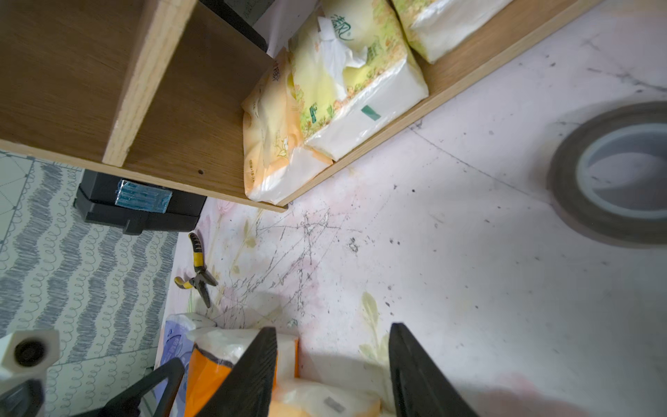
<question>If the gripper travels 110 millimetres the way it's pointing, do its fingertips pass the point level with the orange-cream pack at 221,345? Write 1 for yes and 0 for no.</question>
<answer>1</answer>
<question>Camera-relative depth: does the cream-and-orange plastic-wrapped tissue pack at 360,83 move closer or farther to get to the orange-cream pack at 221,345?</question>
<answer>farther</answer>
<question>Which horizontal direction must the orange-cream pack at 221,345 itself travel to be centred in the picture?</question>
<answer>right</answer>
<question>In camera depth, does carrying the orange-cream pack at 221,345 to the grey tape roll take it farther from the lens or closer to the lens?</question>
<answer>closer</answer>
<question>The cream-and-orange plastic-wrapped tissue pack at 360,83 stays put; if you carried the orange-cream pack at 221,345 there, would you move it right or left across the image?</question>
<answer>right</answer>
